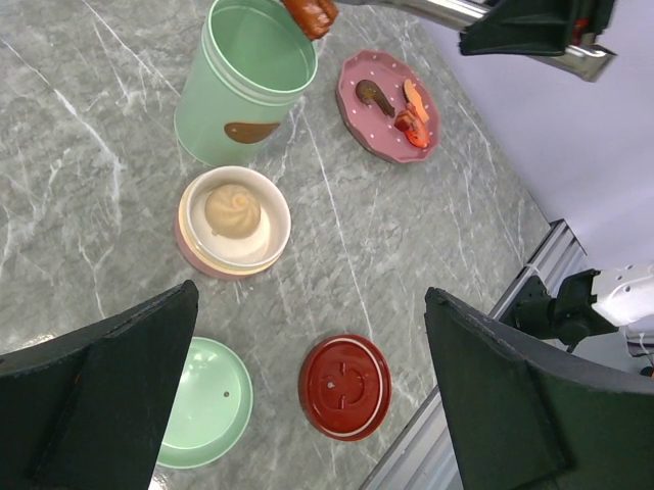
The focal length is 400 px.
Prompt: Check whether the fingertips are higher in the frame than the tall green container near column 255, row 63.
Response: No.

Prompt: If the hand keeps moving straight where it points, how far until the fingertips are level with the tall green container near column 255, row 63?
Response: It's 0.34 meters.

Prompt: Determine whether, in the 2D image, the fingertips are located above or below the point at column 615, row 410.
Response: In the 2D image, the fingertips are above the point at column 615, row 410.

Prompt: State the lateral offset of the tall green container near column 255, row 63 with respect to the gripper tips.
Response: Something like 0.07 meters left.

